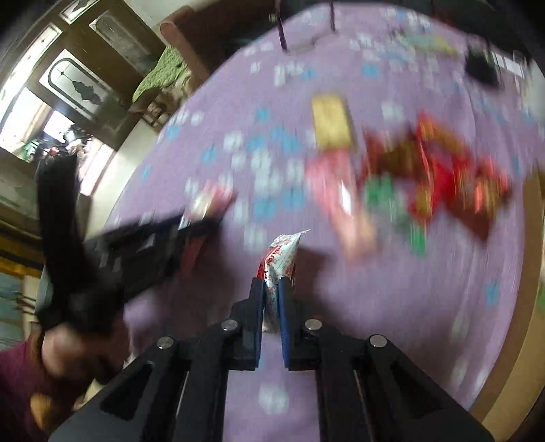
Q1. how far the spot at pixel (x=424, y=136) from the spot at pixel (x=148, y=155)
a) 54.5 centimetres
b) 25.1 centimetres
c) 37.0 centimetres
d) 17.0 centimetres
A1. c

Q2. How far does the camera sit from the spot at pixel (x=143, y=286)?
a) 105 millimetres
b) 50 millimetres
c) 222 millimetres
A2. a

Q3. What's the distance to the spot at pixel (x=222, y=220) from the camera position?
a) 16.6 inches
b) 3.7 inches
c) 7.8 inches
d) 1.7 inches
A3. c

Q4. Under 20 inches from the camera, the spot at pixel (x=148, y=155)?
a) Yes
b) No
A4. a

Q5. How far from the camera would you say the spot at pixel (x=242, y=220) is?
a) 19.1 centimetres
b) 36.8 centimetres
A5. a

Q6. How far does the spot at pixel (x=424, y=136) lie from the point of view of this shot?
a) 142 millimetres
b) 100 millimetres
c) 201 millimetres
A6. a

